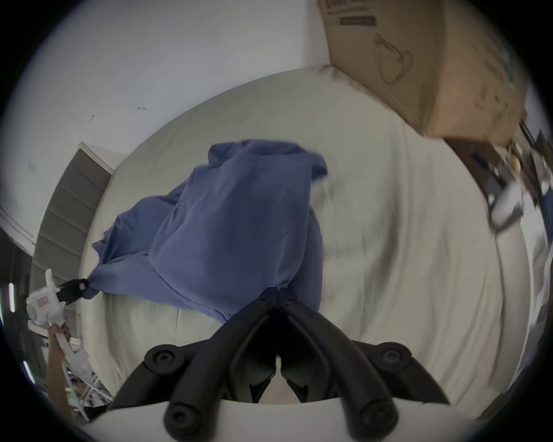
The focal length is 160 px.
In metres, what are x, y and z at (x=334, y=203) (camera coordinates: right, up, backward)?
(0.068, 0.021, -0.183)

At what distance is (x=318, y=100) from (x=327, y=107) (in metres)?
0.05

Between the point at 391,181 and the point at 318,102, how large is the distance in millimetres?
254

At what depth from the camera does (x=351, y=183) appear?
189 mm

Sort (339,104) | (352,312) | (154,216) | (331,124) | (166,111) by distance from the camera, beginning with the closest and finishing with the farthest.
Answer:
(352,312) → (154,216) → (331,124) → (339,104) → (166,111)

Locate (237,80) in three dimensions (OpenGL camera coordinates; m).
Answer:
(-0.172, 0.619, -0.533)

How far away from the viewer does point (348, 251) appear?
15.5 cm

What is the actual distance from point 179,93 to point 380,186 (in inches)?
34.25

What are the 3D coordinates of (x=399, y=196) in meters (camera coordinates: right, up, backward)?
(0.151, 0.030, -0.162)

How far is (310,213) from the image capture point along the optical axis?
7.13 inches

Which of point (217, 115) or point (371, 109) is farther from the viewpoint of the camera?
point (217, 115)

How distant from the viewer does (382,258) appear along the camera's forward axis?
5.54 inches

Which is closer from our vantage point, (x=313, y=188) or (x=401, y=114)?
(x=313, y=188)

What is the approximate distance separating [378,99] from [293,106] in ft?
0.70

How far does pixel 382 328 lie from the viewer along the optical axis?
0.364 ft

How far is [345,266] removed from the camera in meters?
0.15

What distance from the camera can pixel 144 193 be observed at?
0.32 meters

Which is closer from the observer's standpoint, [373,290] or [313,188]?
[373,290]

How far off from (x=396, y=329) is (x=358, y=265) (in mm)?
79

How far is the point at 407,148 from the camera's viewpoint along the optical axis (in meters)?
0.19

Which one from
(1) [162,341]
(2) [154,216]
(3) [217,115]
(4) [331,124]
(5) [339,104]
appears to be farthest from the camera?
(3) [217,115]

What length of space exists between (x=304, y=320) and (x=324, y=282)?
88 mm

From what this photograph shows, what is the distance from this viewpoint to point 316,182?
0.20m
